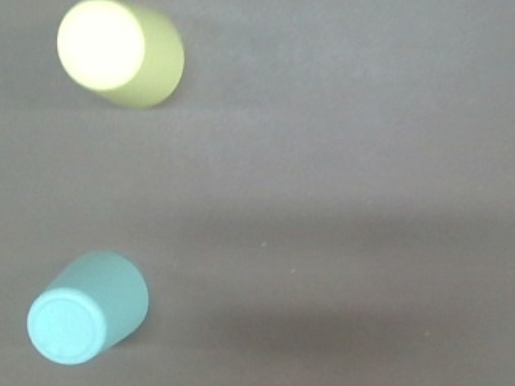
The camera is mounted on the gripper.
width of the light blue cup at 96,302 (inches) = 2.5
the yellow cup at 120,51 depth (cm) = 39.1
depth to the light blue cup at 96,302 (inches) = 16.8
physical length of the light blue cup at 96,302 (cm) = 9.9
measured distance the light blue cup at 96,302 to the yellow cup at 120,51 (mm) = 170
